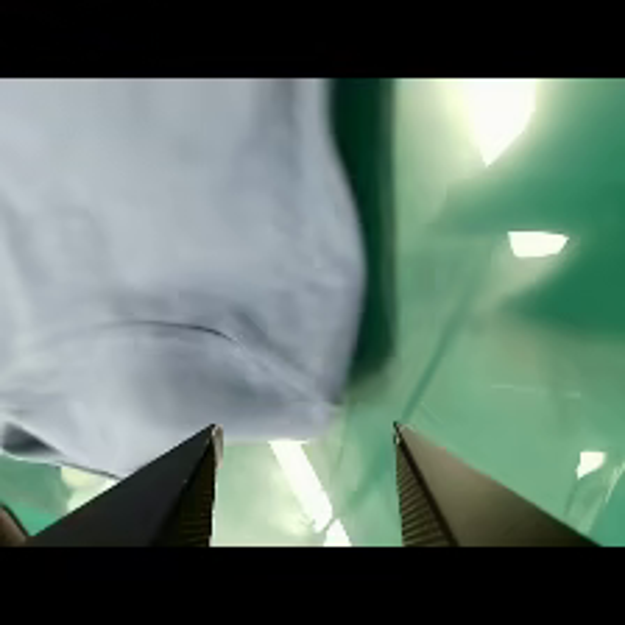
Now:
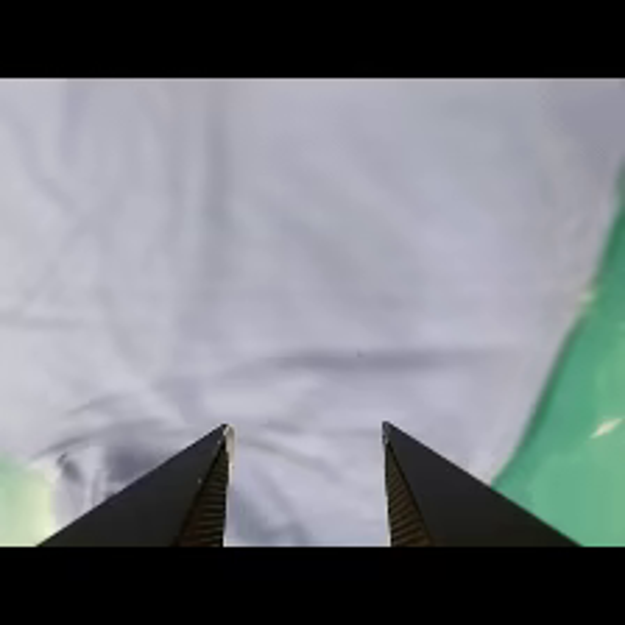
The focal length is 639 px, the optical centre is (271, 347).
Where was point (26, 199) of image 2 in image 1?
out of view
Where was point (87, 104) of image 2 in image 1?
out of view
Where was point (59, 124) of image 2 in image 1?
out of view
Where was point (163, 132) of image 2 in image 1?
out of view
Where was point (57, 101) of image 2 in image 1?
out of view
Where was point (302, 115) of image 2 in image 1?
out of view
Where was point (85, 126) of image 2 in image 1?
out of view
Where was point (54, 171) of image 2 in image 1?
out of view
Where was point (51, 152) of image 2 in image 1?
out of view
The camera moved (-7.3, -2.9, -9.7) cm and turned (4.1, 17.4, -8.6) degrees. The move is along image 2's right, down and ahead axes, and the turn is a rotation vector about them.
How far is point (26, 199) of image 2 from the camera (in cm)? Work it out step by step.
Same point in image 1: out of view, so can't triangulate
Depth by eye ≈ 30.5 cm
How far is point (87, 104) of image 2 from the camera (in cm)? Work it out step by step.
Same point in image 1: out of view, so can't triangulate
Depth by eye ≈ 26.7 cm
